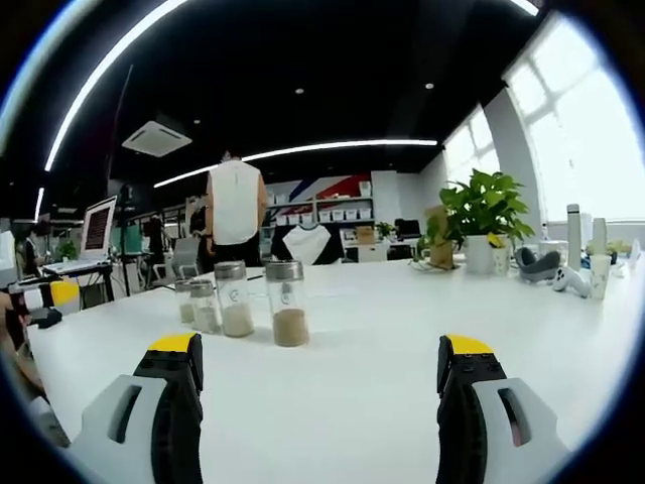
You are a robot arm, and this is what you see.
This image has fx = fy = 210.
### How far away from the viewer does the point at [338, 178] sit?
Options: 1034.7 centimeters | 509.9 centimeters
509.9 centimeters

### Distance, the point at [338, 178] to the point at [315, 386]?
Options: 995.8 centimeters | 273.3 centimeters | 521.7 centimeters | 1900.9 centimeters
521.7 centimeters

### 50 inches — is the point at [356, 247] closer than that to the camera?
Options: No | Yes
No

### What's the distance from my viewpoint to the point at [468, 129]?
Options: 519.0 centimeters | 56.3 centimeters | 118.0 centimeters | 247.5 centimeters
247.5 centimeters

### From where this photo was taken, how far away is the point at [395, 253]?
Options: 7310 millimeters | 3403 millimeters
3403 millimeters

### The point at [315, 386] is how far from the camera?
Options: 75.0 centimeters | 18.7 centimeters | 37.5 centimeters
18.7 centimeters

